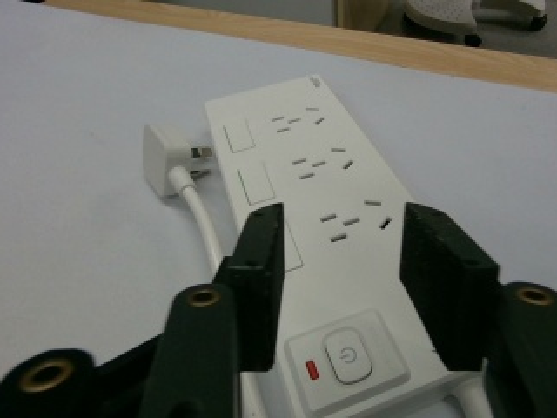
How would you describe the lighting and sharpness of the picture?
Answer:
The lighting is dim and even, and the image is a little soft and grainy.
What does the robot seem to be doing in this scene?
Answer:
It seems to be reaching toward a power strip on a table, perhaps to press its switch.
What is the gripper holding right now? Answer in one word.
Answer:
Nothing
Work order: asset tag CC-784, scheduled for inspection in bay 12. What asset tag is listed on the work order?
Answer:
Asset tag CC-784
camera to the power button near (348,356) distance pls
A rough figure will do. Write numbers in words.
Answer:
one hundred thirty-two millimetres
